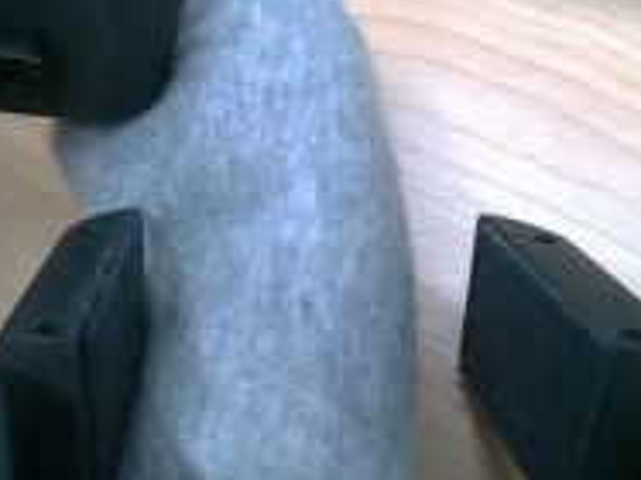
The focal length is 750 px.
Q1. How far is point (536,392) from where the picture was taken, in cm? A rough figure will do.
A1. Close to 8 cm.

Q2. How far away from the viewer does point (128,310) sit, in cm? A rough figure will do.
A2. I'd say 8 cm.

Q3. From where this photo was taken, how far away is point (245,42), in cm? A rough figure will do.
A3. It's 9 cm away.

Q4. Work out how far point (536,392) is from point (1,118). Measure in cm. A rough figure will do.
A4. My estimate is 13 cm.

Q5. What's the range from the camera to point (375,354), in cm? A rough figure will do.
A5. Point (375,354) sits about 7 cm away.

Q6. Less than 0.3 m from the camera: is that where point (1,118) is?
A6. yes

